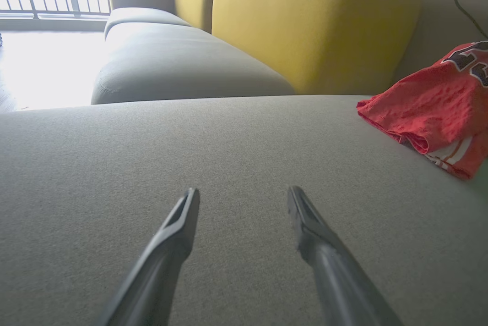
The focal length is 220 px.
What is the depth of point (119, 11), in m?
1.78
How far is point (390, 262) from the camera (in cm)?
17.9
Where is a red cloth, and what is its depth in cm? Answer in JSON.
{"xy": [450, 108], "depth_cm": 31.8}
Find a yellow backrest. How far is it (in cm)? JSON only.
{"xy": [200, 21], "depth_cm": 152.8}
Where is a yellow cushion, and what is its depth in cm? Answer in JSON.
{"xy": [332, 42], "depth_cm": 62.8}
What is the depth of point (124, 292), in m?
0.06
